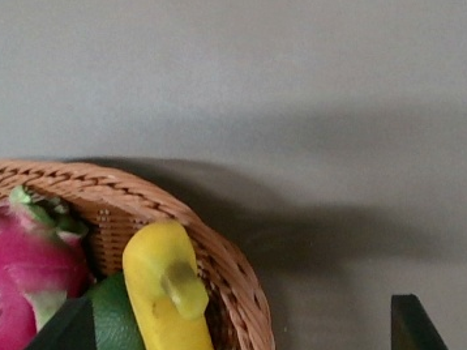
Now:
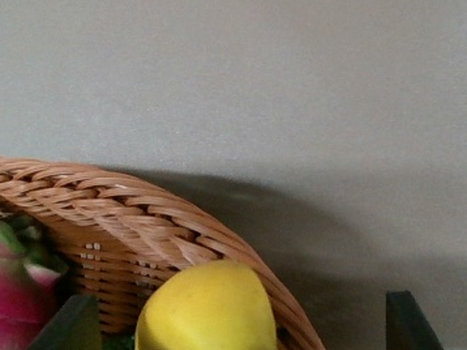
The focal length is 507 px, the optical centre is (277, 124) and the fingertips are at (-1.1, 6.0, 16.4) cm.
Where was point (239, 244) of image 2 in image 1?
[181, 208]
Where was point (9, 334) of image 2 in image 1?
[50, 275]
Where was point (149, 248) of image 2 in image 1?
[138, 212]
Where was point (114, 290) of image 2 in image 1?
[121, 240]
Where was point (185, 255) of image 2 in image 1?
[156, 216]
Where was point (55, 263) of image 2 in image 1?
[78, 227]
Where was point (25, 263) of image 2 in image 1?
[57, 230]
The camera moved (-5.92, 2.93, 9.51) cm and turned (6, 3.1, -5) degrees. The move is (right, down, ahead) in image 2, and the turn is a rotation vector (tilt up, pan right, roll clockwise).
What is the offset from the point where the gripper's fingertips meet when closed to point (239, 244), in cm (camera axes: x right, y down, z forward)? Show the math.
Same point in image 1: (181, 208)
Lens distortion: small
Without the rotation = (181, 208) rotated by (-6, -3.1, 5) degrees = (140, 255)
Shift in x = 140 - 239 = -99 px
Pixels from centre = 140 - 277 = -137 px
Depth = (focal length * move right - pixels from centre * move ahead) / shift = (507 * (-5.92) - (-137) * 9.51) / (-99) = (-3001.44 - (-1302.87)) / (-99) = -1698.57 / (-99) = 17.2 cm
Right of the camera = (x - centre x) * depth / focal length = (239 - 277) * 17.2 / 507 = -1.3 cm
Down from the camera = (y - centre y) * depth / focal length = (244 - 124) * 17.2 / 507 = 4.1 cm
Offset = (right, down, depth) - fingertips = (-1.3, 4.1, 17.2) - (-1.1, 6.0, 16.4) = (-0.2, -1.9, 0.8) cm
Between the fingers? maybe
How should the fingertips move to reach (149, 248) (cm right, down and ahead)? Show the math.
Same point in image 1: (138, 212)
Lens distortion: small
Without the rotation = (138, 212) rotated by (-6, -3.1, 5) degrees = (95, 256)
Shift in x = 95 - 149 = -54 px
Pixels from centre = 95 - 277 = -182 px
Depth = (focal length * move right - pixels from centre * move ahead) / shift = (507 * (-5.92) - (-182) * 9.51) / (-54) = (-3001.44 - (-1730.82)) / (-54) = -1270.62 / (-54) = 23.5 cm
Right of the camera = (x - centre x) * depth / focal length = (149 - 277) * 23.5 / 507 = -5.9 cm
Down from the camera = (y - centre y) * depth / focal length = (248 - 124) * 23.5 / 507 = 5.7 cm
Offset = (right, down, depth) - fingertips = (-5.9, 5.7, 23.5) - (-1.1, 6.0, 16.4) = (-4.8, -0.3, 7.1) cm
Between the fingers? no
